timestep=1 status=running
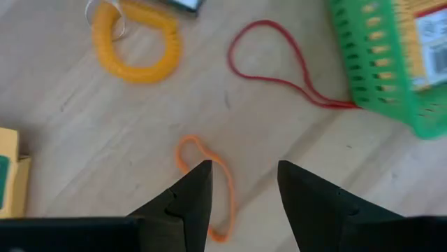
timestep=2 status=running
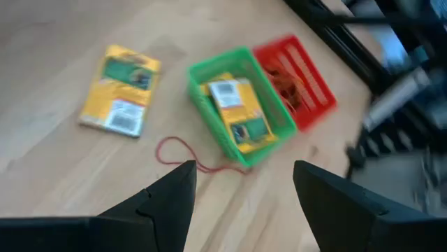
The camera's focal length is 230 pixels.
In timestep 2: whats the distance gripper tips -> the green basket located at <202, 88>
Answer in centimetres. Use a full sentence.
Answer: Measured at the fingertips, my distance to the green basket located at <202, 88> is 23.2cm.
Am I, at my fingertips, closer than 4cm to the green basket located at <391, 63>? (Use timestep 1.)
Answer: nope
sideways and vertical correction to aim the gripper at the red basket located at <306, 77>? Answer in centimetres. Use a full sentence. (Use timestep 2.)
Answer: The alignment correction needed for the red basket located at <306, 77> in the gripper frame is 13.5cm right and 0.3cm up.
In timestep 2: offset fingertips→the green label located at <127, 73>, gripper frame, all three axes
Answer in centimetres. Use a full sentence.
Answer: The three-part move needed to put the fingertips on the green label located at <127, 73> is 14.4cm left, 2.1cm up and 21.6cm forward.
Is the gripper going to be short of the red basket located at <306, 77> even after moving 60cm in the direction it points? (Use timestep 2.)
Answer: nope
